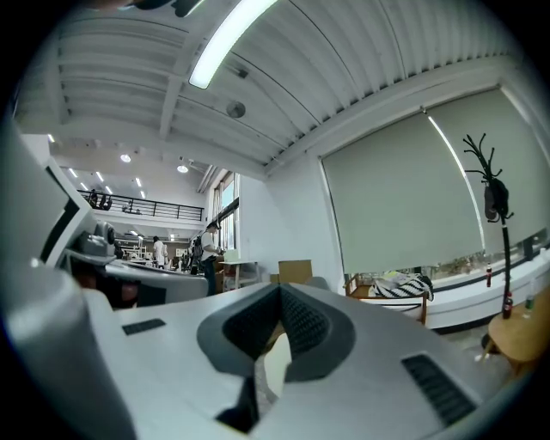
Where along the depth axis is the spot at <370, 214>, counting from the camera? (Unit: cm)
138.9
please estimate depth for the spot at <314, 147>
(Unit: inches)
73.7
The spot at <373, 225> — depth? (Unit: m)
1.356
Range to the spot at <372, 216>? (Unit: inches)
53.9
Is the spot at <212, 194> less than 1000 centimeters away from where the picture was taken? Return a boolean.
True
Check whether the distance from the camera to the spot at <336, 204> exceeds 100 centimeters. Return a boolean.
True
